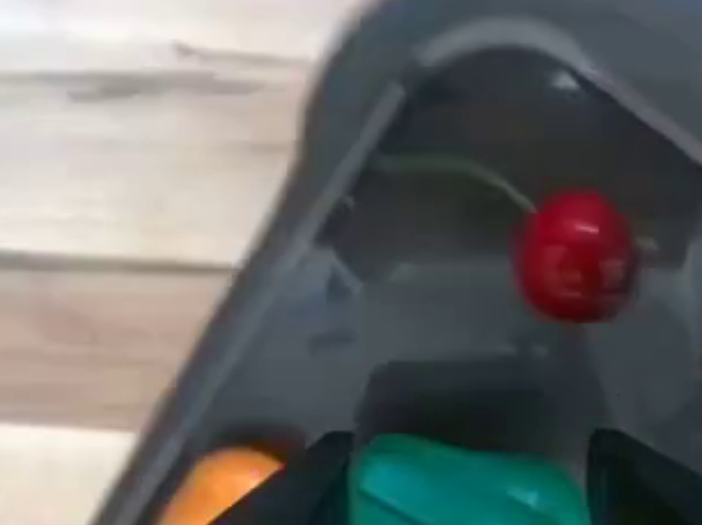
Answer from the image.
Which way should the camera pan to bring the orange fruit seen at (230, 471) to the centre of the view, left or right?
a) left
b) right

a)

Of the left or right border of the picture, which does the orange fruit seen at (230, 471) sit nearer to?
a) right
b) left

b)

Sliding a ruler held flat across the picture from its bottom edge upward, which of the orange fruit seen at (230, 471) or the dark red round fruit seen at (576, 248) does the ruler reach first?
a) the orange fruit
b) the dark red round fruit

a)

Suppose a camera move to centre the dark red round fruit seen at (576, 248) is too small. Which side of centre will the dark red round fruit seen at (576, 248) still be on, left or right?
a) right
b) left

a)

